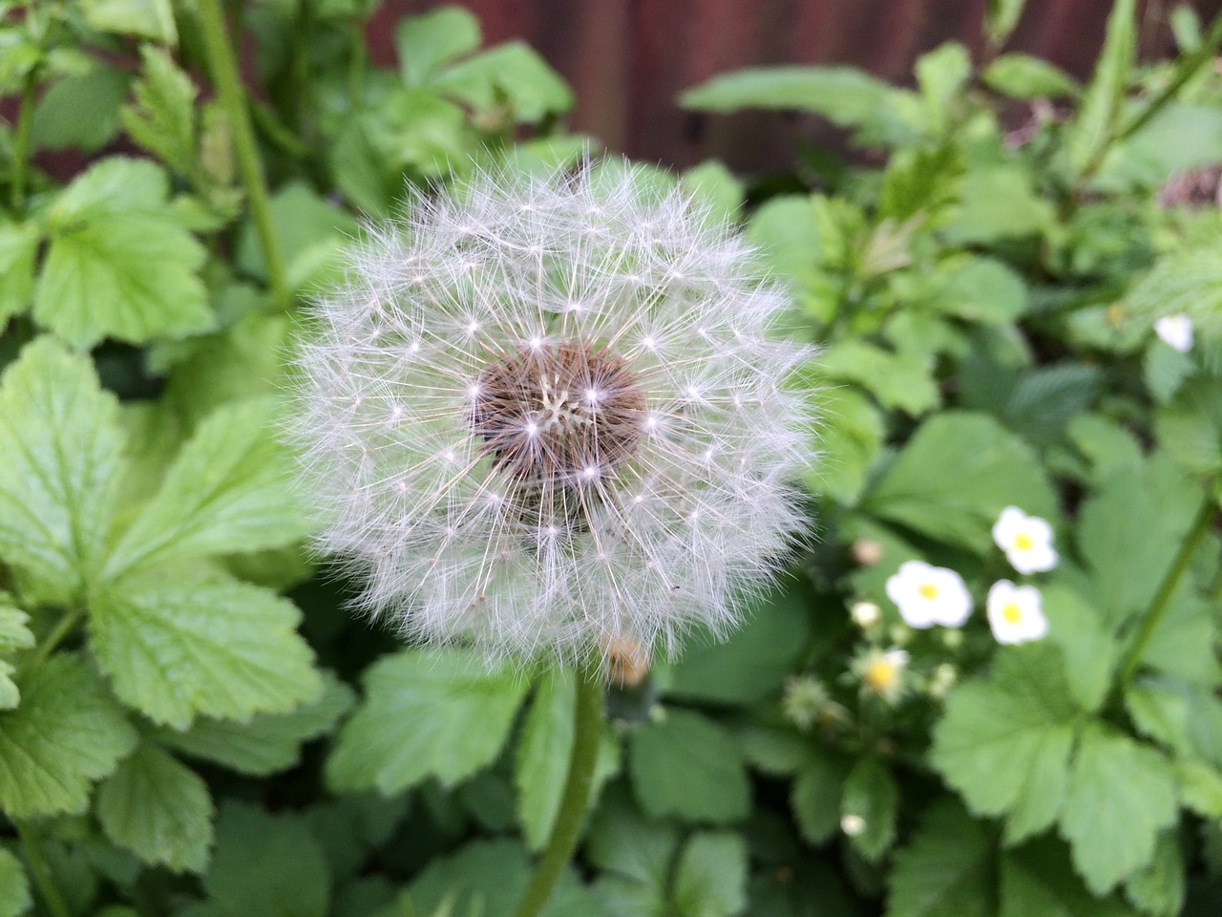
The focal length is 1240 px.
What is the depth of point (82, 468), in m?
0.14
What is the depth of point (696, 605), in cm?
12.3
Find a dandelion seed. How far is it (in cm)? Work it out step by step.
Position in the image: (555, 418)
Endpoints: (302, 374), (808, 466)
Apparent size = √((808 - 302)² + (466 - 374)²) = 514 px
True size ≈ 5.2 cm
Distance = focal length · true size / apparent size = 1240 · 5.2 / 514 = 12.5 cm
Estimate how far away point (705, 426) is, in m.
0.12
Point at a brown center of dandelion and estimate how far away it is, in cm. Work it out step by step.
Position in the image: (558, 414)
Endpoints: (472, 415), (644, 413)
Apparent size = √((644 - 472)² + (415 - 413)²) = 172 px
True size ≈ 1.7 cm
Distance = focal length · true size / apparent size = 1240 · 1.7 / 172 = 12.3 cm
